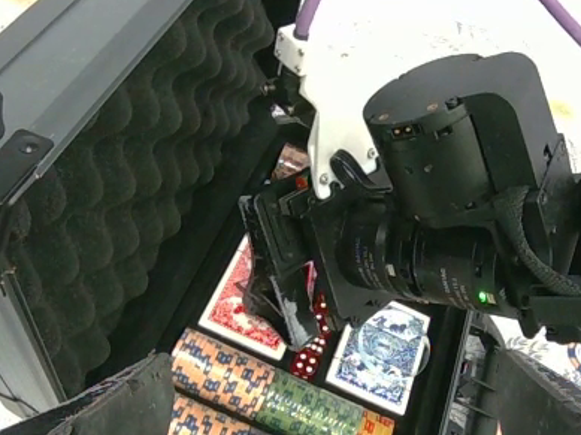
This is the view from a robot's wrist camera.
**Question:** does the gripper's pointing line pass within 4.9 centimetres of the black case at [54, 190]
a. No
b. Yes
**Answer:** a.

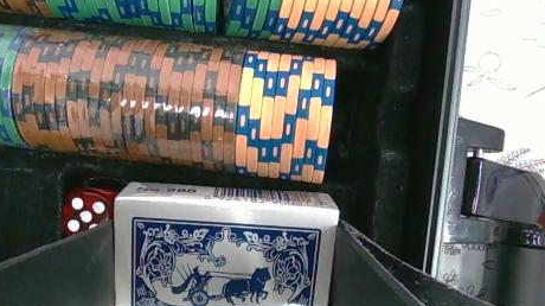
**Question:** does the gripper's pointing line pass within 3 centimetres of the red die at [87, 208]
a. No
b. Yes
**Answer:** a.

